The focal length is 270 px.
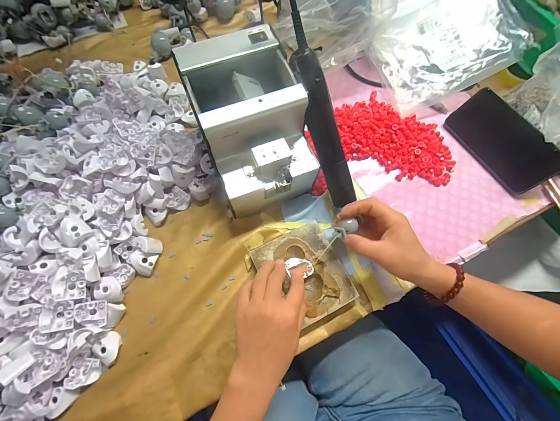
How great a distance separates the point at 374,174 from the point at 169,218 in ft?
1.077

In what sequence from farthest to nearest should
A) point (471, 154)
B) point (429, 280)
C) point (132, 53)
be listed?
1. point (132, 53)
2. point (471, 154)
3. point (429, 280)

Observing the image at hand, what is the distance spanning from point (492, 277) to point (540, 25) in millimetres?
613

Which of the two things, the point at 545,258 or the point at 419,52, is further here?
the point at 545,258

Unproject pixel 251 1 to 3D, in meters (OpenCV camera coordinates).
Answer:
(-0.065, -0.468, 0.605)

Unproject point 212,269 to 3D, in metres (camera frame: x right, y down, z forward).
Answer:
(-0.094, 0.082, 0.373)

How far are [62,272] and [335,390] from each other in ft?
1.340

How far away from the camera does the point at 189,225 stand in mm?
398

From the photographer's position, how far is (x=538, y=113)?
16.32 inches

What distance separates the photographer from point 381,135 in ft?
1.475

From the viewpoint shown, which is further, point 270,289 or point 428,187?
point 428,187

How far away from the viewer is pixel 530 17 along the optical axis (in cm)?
47.4

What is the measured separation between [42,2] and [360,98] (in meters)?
0.618

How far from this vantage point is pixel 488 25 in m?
0.484

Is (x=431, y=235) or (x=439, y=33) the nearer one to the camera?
(x=431, y=235)

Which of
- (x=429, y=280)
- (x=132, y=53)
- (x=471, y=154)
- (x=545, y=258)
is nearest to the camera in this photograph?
(x=429, y=280)

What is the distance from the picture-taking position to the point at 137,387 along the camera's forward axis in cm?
31.8

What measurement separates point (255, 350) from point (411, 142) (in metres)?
0.392

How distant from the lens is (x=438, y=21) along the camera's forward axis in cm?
49.4

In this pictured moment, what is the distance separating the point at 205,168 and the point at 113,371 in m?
0.284

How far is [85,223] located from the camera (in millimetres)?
351

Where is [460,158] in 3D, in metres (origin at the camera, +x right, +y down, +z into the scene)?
(0.309, -0.089, 0.464)

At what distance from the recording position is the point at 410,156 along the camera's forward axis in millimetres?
438
